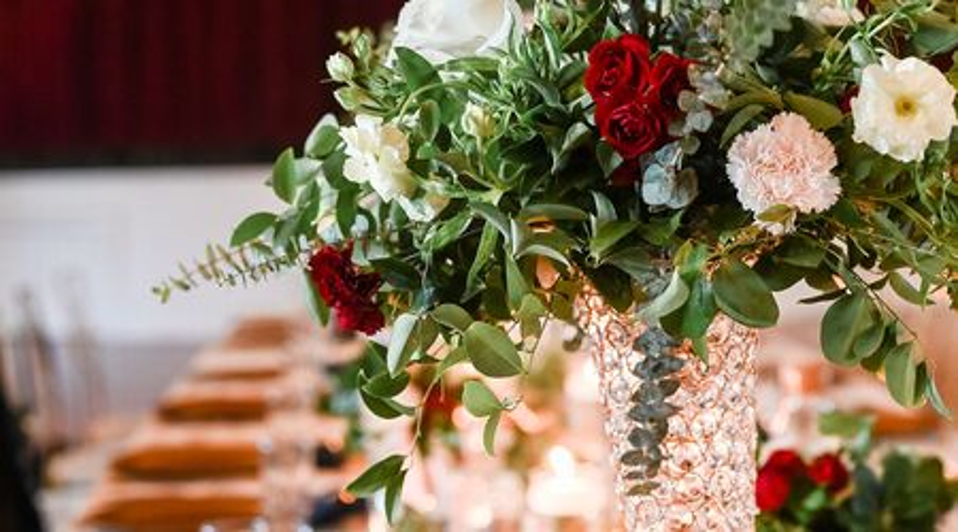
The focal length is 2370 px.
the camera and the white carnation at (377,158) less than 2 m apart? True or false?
true
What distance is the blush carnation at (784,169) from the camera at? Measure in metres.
1.31
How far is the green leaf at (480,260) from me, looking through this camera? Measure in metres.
1.37
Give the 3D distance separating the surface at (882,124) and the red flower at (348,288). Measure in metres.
0.33
